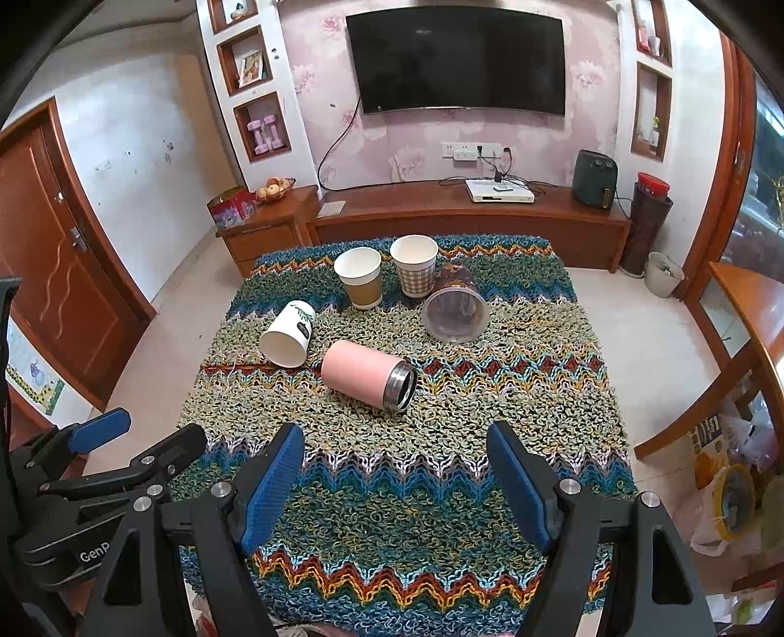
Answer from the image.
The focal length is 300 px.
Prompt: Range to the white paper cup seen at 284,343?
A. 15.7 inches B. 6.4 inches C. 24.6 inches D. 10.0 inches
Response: A

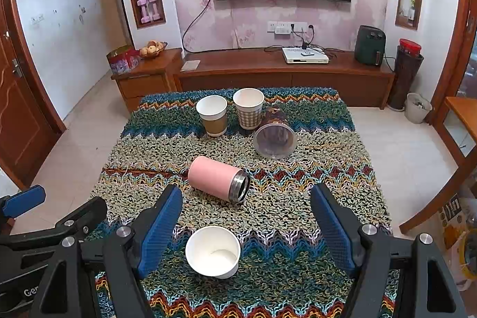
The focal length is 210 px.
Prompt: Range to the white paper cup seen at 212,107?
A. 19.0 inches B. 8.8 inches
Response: A

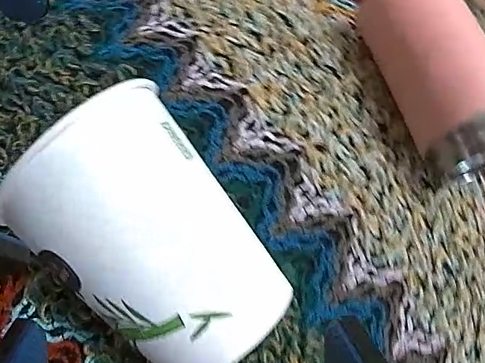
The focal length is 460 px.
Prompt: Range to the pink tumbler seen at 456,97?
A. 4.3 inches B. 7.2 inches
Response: B

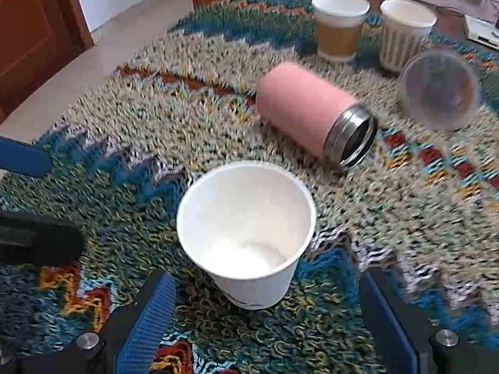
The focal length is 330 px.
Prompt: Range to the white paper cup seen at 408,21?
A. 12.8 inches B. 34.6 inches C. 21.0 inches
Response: A

